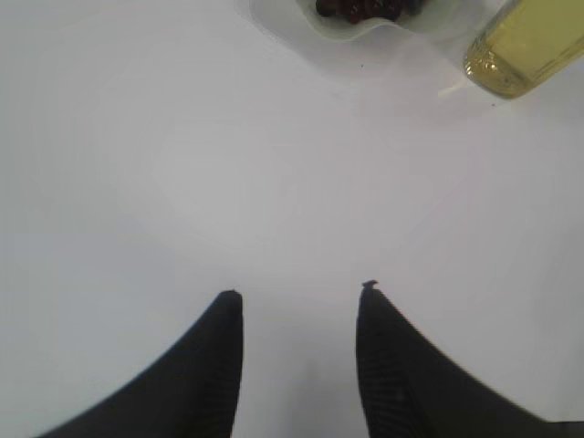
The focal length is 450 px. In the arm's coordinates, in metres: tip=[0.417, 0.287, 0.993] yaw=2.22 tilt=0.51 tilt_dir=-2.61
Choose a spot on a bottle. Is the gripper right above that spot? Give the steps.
Bottle: at (534, 36)
Where the gripper would land: (275, 285)
Offset right in the image ≈ 0.173 m
Offset up in the image ≈ 0.175 m
Image right, in the arm's axes = (cos(yaw), sin(yaw)) = (cos(2.22), sin(2.22)) = (-0.605, 0.797)
Image up, in the arm's axes = (-sin(yaw), cos(yaw)) = (-0.797, -0.605)
Move = offset right · image right + offset up · image up = 0.173 · (-0.605, 0.797) + 0.175 · (-0.797, -0.605) = (-0.244, 0.032) m
Goal = tip + move = (0.417, 0.287) + (-0.244, 0.032) = (0.173, 0.319) m
Length of the move = √((-0.244)² + 0.032²) = 0.246 m
Lined up (within 0.02 m)? 0.246 ≥ 0.02, so no
